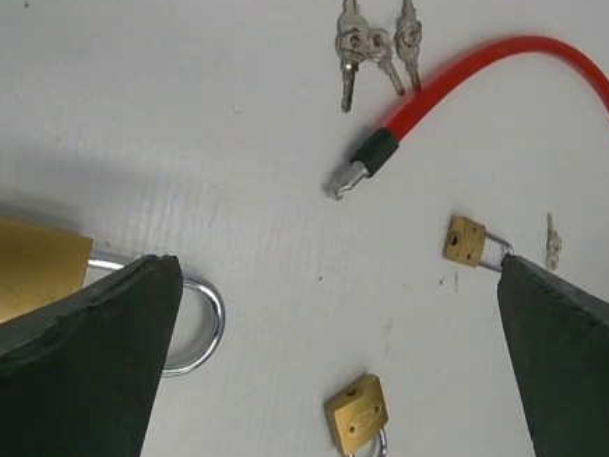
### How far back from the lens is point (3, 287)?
approx. 0.191 metres

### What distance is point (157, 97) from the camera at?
approx. 0.233 metres

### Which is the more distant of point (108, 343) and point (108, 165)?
point (108, 165)

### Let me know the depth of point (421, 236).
approx. 0.344 metres

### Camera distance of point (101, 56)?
approx. 0.217 metres

